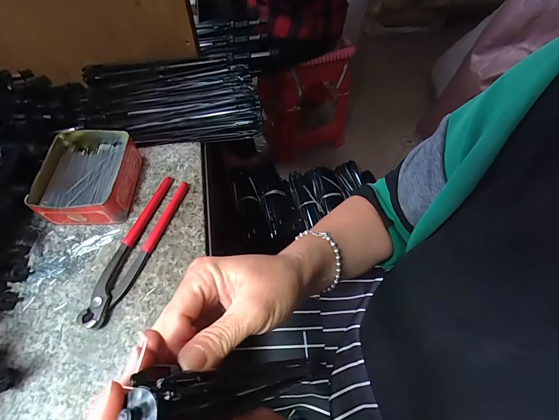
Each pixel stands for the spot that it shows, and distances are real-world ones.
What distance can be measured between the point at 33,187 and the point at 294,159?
1.250 m

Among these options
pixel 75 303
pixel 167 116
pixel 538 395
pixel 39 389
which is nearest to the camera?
pixel 538 395

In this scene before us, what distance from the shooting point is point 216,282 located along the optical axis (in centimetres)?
19.1

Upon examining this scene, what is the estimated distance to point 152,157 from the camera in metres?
0.432

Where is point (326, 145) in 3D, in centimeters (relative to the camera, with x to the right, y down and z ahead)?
(24.3, -33.1, 150.5)

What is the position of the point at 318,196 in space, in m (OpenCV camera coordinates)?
(0.157, -0.056, 1.161)

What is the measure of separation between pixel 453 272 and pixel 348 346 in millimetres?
211

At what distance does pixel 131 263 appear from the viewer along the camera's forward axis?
349 mm

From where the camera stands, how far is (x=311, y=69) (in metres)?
1.032

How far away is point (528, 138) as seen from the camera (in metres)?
0.204

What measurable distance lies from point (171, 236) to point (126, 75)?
0.992ft

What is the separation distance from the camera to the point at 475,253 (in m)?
0.227

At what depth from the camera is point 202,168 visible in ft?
1.389

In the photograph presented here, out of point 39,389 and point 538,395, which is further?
point 39,389

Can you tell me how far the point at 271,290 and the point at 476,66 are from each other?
1.331 m

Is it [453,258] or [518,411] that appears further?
[453,258]

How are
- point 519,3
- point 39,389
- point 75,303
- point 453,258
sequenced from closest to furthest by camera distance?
point 453,258 → point 39,389 → point 75,303 → point 519,3

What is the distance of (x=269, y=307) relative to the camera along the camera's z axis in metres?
0.183

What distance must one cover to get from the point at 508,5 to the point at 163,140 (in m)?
1.361

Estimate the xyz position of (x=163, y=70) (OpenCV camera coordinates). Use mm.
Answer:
(-191, -230, 483)

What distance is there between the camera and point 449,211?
269mm

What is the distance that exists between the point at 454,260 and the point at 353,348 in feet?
0.685

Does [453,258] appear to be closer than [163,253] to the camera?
Yes
